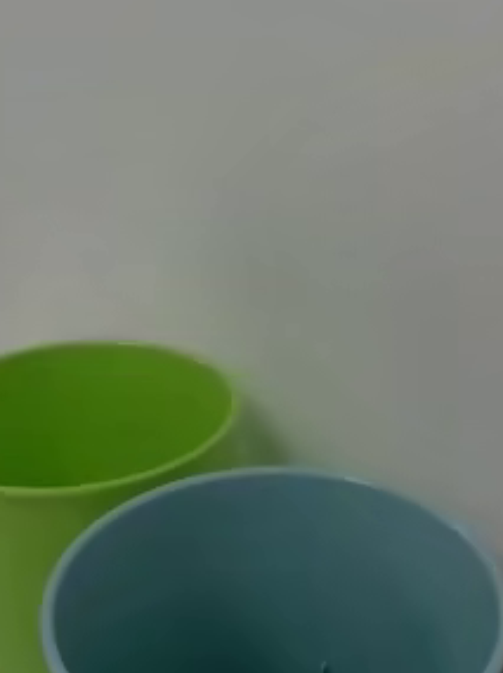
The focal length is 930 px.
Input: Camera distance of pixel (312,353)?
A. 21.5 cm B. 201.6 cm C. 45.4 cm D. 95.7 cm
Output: C
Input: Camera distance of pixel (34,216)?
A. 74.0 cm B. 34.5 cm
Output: A
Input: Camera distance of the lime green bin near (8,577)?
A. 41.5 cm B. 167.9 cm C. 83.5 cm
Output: A
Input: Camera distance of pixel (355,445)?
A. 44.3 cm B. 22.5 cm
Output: A
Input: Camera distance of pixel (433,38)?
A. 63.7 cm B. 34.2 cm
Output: B
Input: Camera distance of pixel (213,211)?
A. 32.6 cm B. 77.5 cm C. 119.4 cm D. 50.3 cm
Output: D
